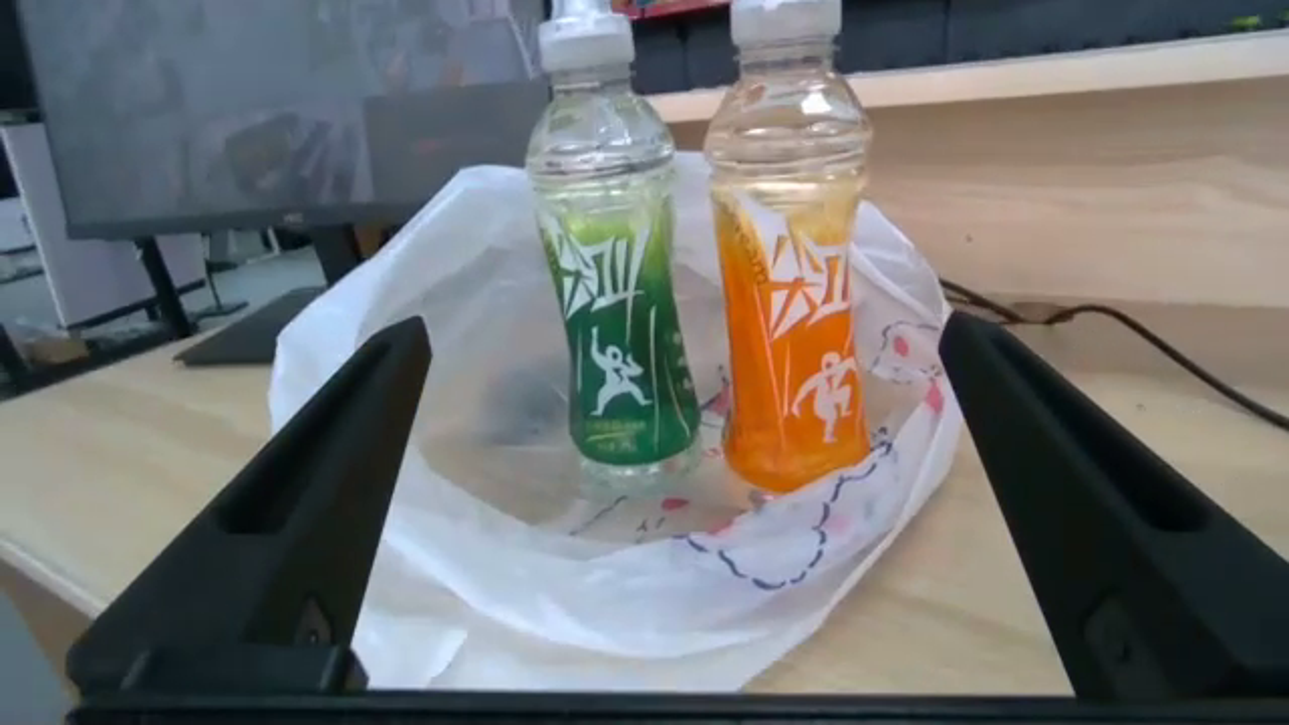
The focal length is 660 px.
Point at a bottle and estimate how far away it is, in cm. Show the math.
Position in the image: (601, 150)
Edge pixels: (546, 253), (671, 242)
Size in the image = √((671 - 546)² + (253 - 242)²) = 125 px
Physical size ≈ 5.7 cm
Distance from the camera = focal length × physical size / size in the image = 660 × 5.7 / 125 = 30.1 cm
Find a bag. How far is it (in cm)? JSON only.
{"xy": [544, 591], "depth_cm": 24.8}
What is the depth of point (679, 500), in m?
0.326
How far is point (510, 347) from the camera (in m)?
0.399
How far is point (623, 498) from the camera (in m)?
0.336
